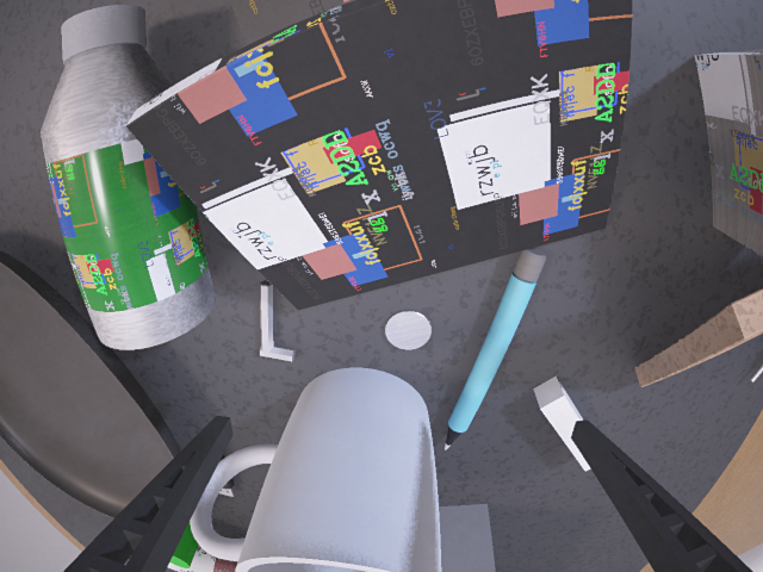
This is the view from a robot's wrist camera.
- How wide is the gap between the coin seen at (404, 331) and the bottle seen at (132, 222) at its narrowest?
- 0.07 metres.
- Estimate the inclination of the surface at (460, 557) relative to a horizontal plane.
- 90°.
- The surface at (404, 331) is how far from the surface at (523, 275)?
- 0.05 metres.
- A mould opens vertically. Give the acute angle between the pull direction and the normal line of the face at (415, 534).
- 90°.
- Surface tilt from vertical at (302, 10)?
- 90°.
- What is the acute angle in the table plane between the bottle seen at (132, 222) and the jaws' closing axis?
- 86°.
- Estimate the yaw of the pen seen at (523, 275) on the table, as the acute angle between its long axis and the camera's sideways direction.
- 78°.
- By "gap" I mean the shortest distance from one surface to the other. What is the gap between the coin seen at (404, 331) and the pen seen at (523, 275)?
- 0.02 metres.
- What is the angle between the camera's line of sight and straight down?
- 28°.
